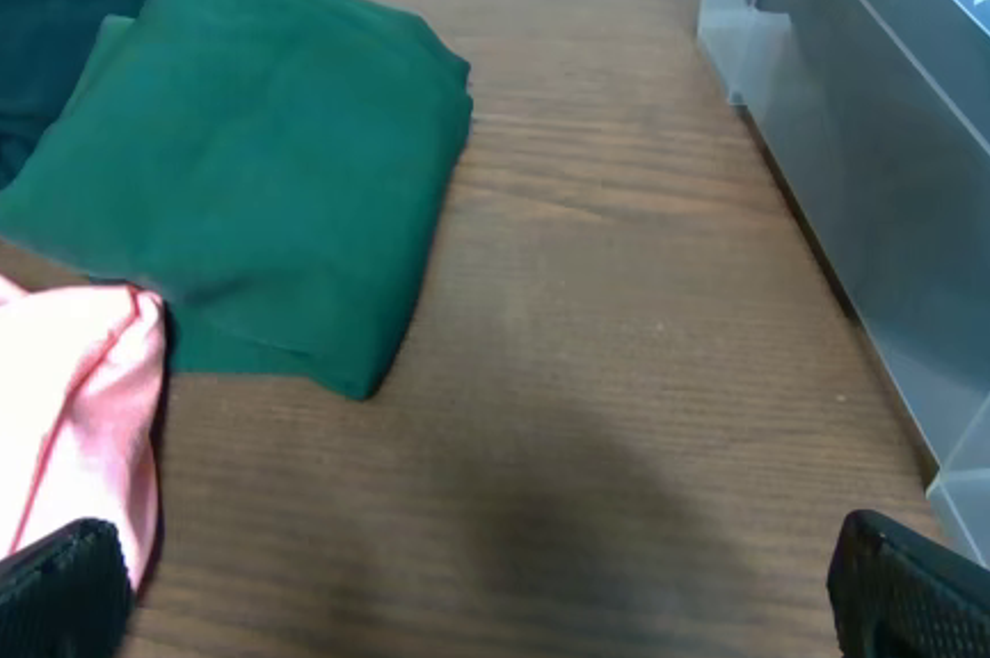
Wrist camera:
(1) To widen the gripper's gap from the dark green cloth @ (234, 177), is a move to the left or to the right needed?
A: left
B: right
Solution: B
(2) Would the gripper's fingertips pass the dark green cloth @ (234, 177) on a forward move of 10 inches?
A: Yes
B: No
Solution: A
